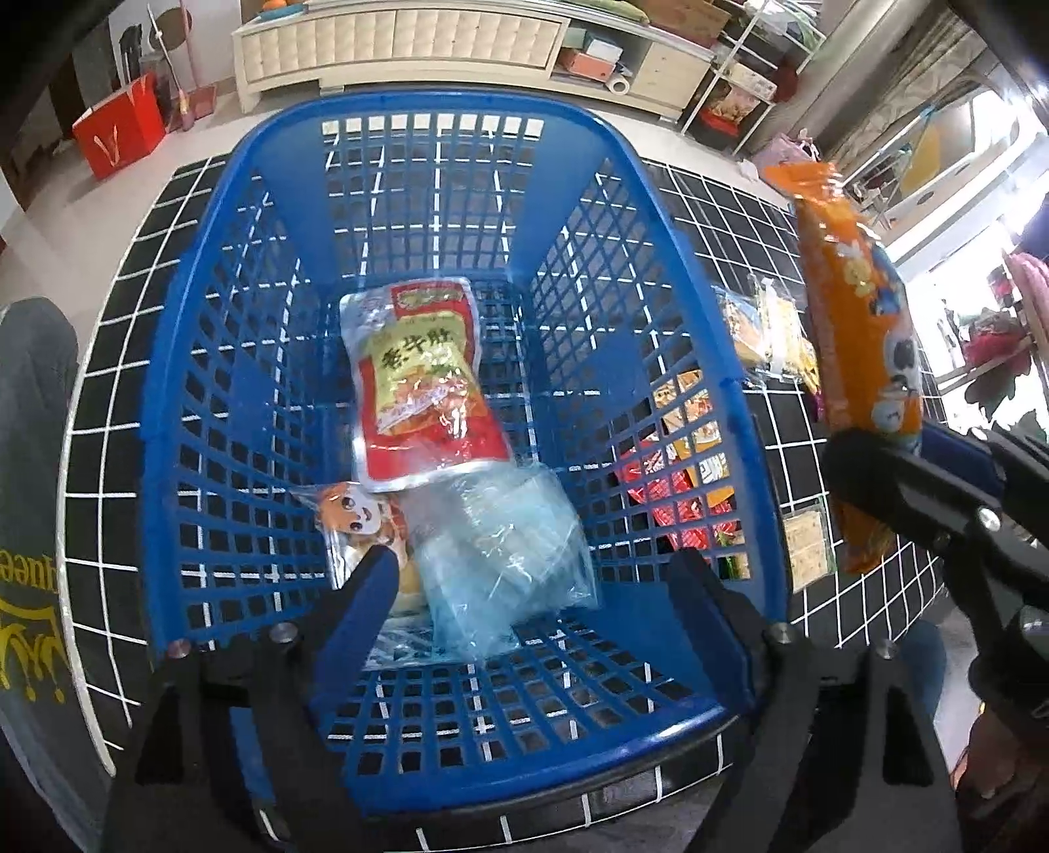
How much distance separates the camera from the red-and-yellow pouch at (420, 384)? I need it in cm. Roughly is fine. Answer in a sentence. In camera coordinates, the red-and-yellow pouch at (420, 384) has a depth of 19 cm.
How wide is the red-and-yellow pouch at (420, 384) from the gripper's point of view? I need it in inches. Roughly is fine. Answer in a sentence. The span of the red-and-yellow pouch at (420, 384) from edge to edge is 3 in.
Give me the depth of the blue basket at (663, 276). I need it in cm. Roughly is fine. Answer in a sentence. The blue basket at (663, 276) has a depth from the camera of 14 cm.
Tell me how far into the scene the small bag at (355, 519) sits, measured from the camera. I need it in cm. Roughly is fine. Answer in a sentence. The estimated depth of the small bag at (355, 519) from the camera is 15 cm.
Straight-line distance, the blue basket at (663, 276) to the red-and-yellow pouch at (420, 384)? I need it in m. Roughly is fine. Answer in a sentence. Measured point to point, the blue basket at (663, 276) and the red-and-yellow pouch at (420, 384) are 0.12 m apart.
